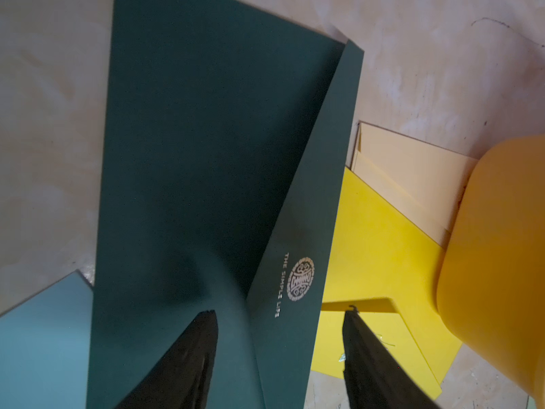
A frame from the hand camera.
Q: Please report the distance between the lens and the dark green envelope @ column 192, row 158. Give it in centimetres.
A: Estimated at 9.6 cm.
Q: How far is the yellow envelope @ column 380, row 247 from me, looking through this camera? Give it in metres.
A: Somewhere near 0.147 m.
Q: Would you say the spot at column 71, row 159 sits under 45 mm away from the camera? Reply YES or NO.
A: NO
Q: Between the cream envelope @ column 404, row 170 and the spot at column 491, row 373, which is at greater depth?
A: Probably the spot at column 491, row 373.
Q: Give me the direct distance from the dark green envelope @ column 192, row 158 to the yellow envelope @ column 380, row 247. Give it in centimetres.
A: Somewhere around 12.3 cm.
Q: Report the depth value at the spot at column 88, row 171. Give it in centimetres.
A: 8.8 cm.
